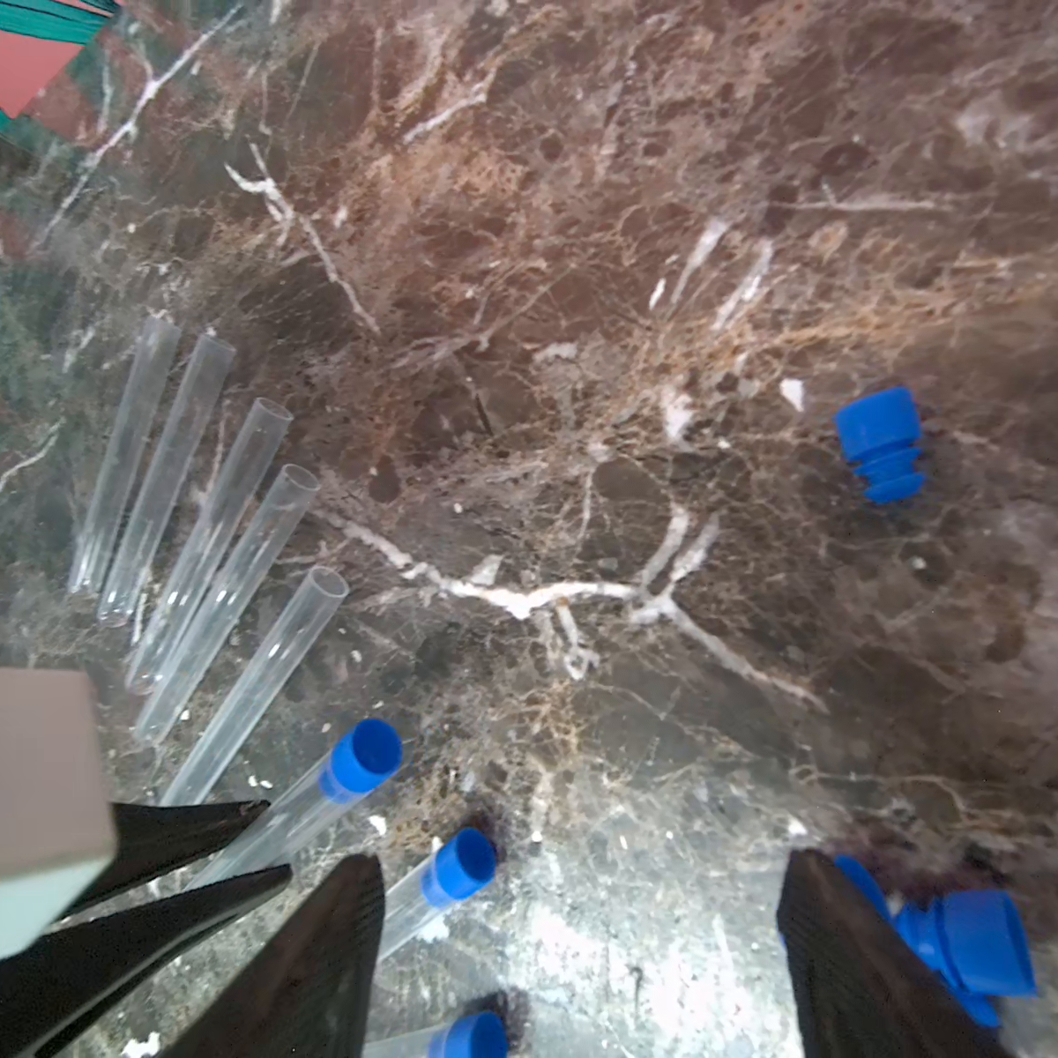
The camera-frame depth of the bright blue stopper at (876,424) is 4.9 inches.
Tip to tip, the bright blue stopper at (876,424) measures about 0.8 inches.
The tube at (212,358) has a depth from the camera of 11.1 inches.
